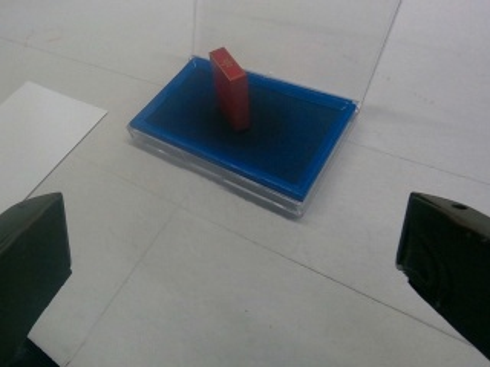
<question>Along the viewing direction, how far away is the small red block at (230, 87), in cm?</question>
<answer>~19.2 centimeters</answer>
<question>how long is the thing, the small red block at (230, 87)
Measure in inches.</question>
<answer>~2.0 inches</answer>
